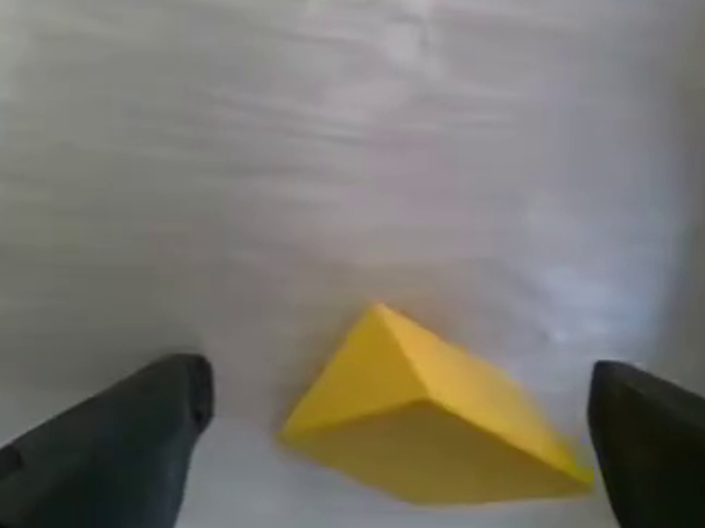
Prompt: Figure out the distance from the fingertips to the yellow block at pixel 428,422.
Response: 1.4 cm.

